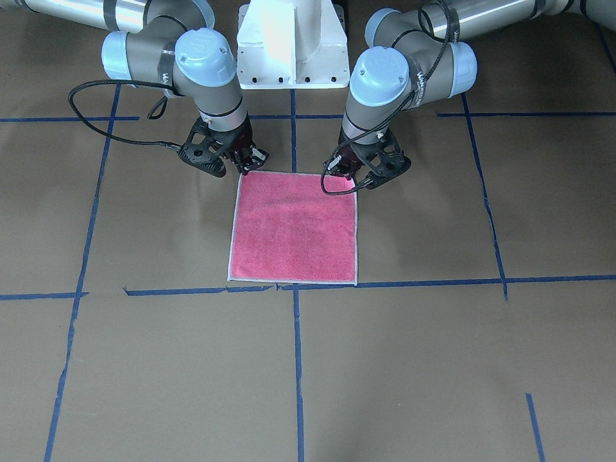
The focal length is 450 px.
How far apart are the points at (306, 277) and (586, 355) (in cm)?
52.8
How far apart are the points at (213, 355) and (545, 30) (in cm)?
111.0
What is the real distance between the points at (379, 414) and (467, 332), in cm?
21.8
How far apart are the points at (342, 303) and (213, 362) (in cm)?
24.9
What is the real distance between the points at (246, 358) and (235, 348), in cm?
2.6
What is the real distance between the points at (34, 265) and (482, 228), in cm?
86.3
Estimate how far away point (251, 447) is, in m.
0.723
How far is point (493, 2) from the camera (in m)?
0.747
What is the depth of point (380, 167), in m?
0.726
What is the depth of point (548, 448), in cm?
73.5
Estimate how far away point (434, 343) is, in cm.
80.5
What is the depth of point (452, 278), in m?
0.852
